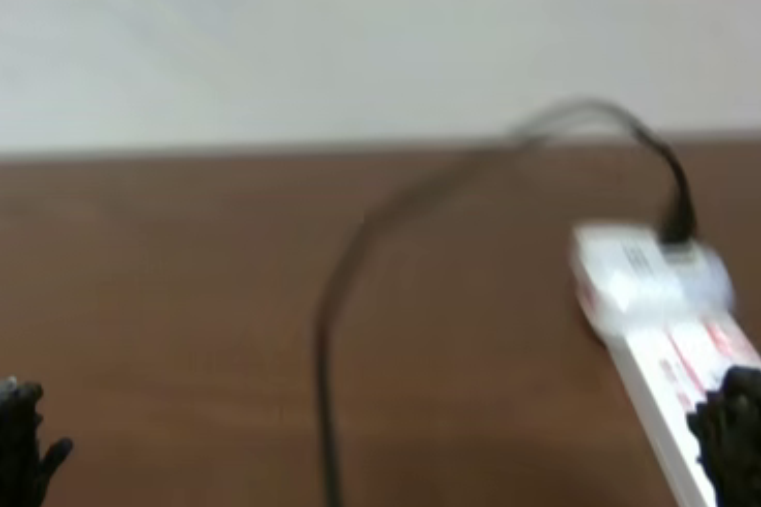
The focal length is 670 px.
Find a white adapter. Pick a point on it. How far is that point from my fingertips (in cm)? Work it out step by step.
Where the fingertips would meet: at (355, 441), depth ≈ 9.5 cm
White adapter: at (656, 290), depth ≈ 32.9 cm
Forward = object depth − fingertip depth = 32.9 − 9.5 = 23.4 cm
Right of the fingertips ≈ 14.7 cm
Down from the fingertips ≈ 1.2 cm
Distance = √(forward² + right² + down²) = √(23.4² + 14.7² + 1.2²) = 27.7 cm
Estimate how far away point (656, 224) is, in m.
0.461
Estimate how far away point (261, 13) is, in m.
0.581
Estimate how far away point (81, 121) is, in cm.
63.5
